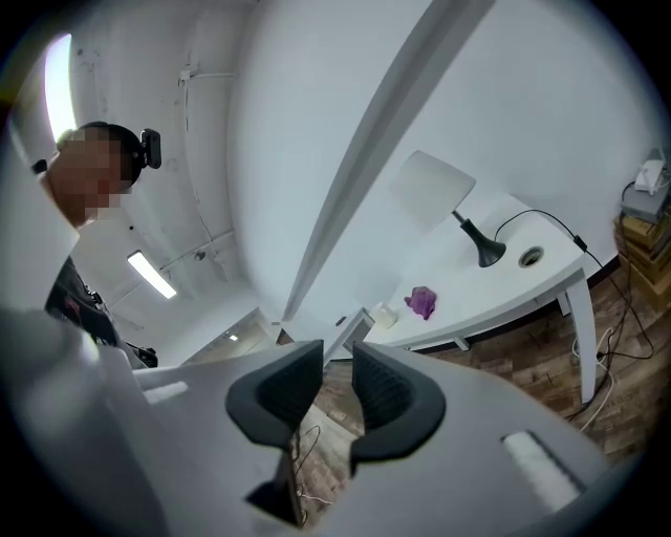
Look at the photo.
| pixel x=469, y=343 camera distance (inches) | 35.4 |
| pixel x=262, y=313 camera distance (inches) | 136.4 |
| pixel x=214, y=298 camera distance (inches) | 122.7 |
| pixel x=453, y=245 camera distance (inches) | 27.5 |
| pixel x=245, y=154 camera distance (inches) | 48.2 |
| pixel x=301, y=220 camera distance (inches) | 46.8 |
